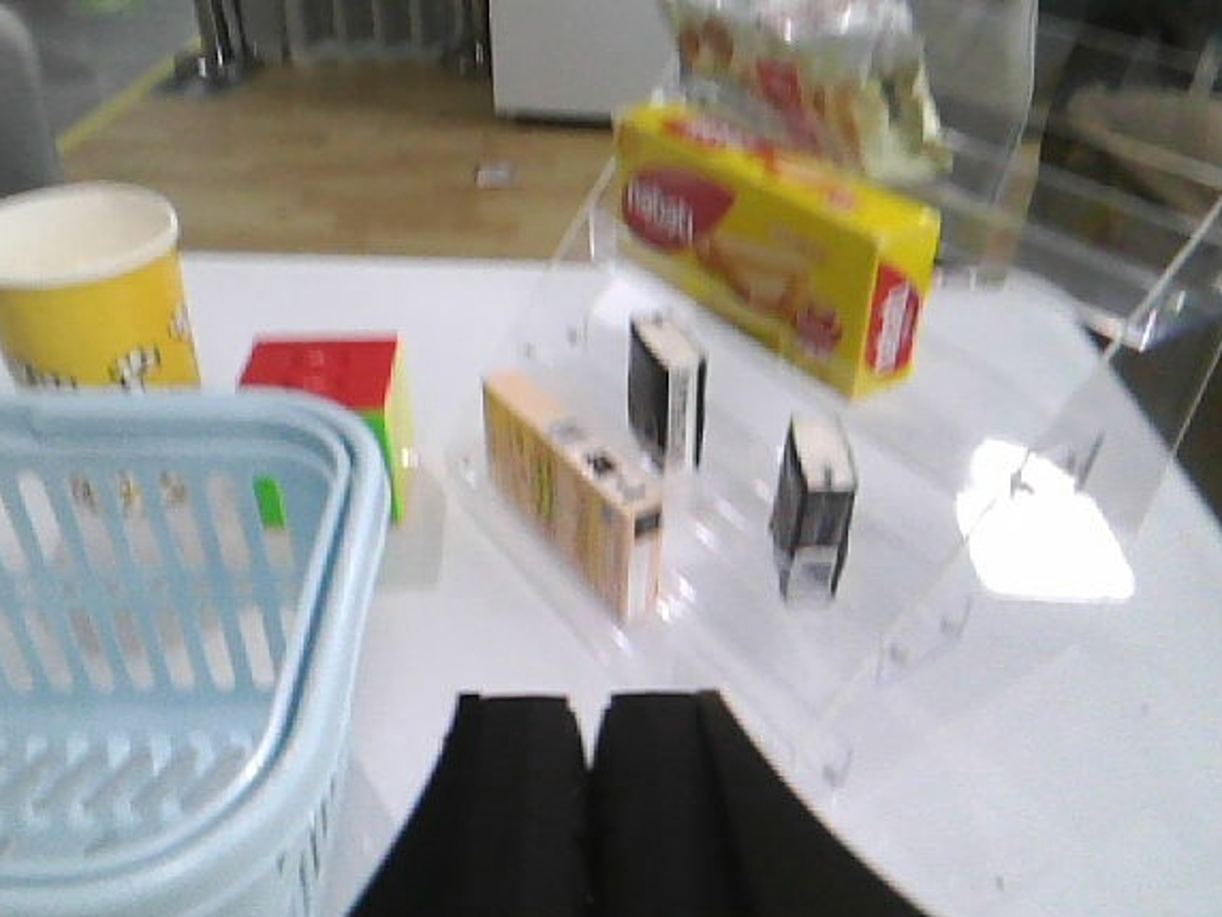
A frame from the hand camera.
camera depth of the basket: 0.46m
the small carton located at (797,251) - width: 0.08m
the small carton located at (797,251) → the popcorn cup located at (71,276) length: 0.36m
